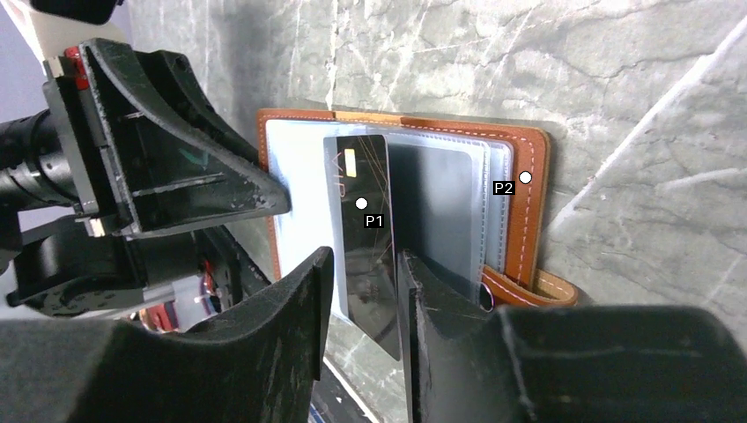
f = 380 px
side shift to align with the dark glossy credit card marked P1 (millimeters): 2 to the left
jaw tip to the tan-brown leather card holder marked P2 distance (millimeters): 69
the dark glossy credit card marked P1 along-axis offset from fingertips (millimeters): 17
